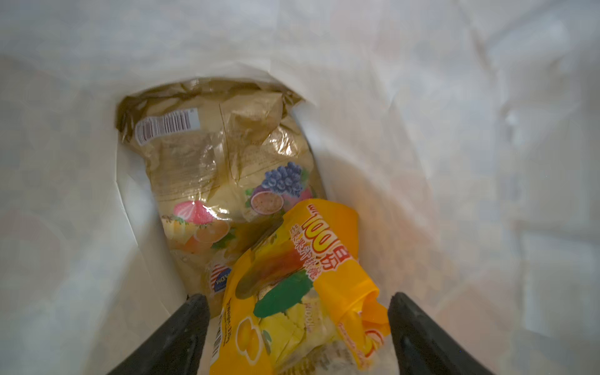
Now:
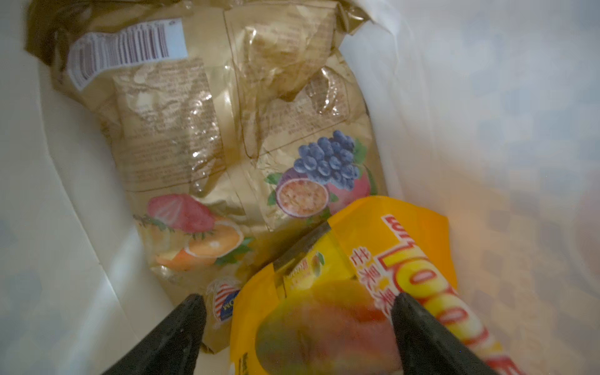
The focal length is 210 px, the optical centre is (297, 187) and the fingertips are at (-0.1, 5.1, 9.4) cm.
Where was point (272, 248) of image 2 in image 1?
[248, 236]
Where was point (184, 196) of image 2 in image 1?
[195, 202]
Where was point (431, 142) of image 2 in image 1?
[342, 167]
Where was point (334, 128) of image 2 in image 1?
[288, 160]
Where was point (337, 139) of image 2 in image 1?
[289, 167]
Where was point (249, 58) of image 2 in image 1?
[233, 126]
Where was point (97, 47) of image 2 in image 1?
[153, 124]
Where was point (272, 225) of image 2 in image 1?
[248, 219]
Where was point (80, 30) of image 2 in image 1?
[141, 114]
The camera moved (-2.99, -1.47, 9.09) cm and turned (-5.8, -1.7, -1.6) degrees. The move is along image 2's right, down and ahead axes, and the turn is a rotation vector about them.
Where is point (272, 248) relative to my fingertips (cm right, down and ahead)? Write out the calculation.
Match in image 1: (248, 236)
Lens distortion: small
Without the rotation = (248, 236) rotated by (5.8, 1.7, 1.6) degrees = (254, 213)
Disparity in y = 213 - 248 = -35 px
Pixels from centre = 213 - 187 = 26 px
Depth = (focal length * move down - pixels from centre * move ahead) / disparity = (210 * (-1.47) - 26 * 9.09) / (-35) = (-308.7 - 236.34) / (-35) = -545.04 / (-35) = 15.6 cm
Right of the camera ~ -1.9 cm
Down from the camera ~ 4.2 cm
Offset = (right, down, depth) - fingertips = (-1.9, 4.2, 15.6) - (-0.1, 5.1, 9.4) = (-1.8, -0.9, 6.2) cm
Between the fingers? no
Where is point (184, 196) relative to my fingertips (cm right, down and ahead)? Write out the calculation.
Match in image 1: (195, 202)
Lens distortion: small
Without the rotation = (195, 202) rotated by (5.8, 1.7, 1.6) degrees = (203, 178)
Disparity in x = 203 - 184 = 19 px
Pixels from centre = 203 - 297 = -94 px
Depth = (focal length * move right - pixels from centre * move ahead) / disparity = (210 * (-2.99) - (-94) * 9.09) / 19 = (-627.9 - (-854.46)) / 19 = 226.56 / 19 = 11.9 cm
Right of the camera = (x - centre x) * depth / focal length = (184 - 297) * 11.9 / 210 = -6.4 cm
Down from the camera = (y - centre y) * depth / focal length = (196 - 187) * 11.9 / 210 = 0.5 cm
Offset = (right, down, depth) - fingertips = (-6.4, 0.5, 11.9) - (-0.1, 5.1, 9.4) = (-6.3, -4.6, 2.5) cm
Between the fingers? no
